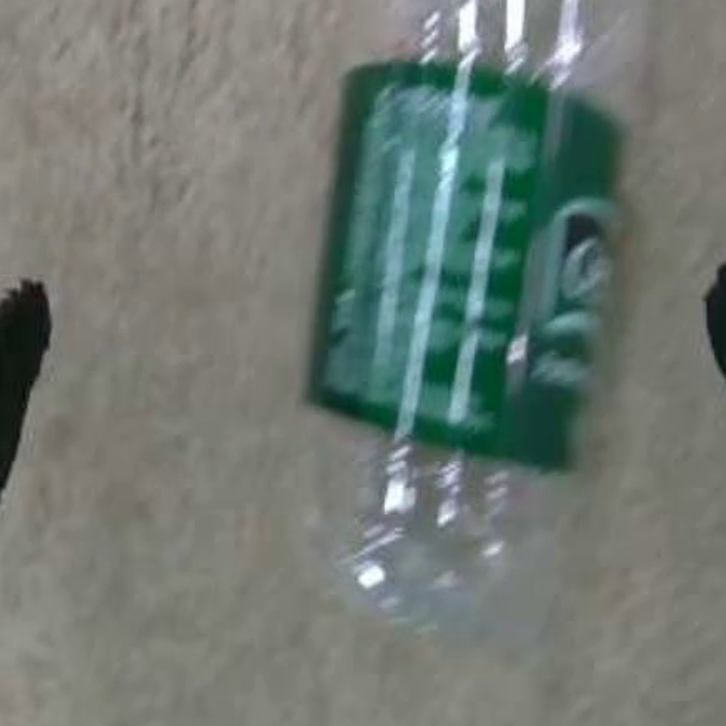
Question: Jaw opening for the green label? Measure in cm. Roughly is fine.
Answer: Approx. 6 cm.

Question: From this vantage point, how far off is the bottle? Measure in cm. Roughly is fine.
Answer: Approx. 15 cm.

Question: please estimate depth for the green label
Measure in cm. Roughly is fine.
Answer: Approx. 15 cm.

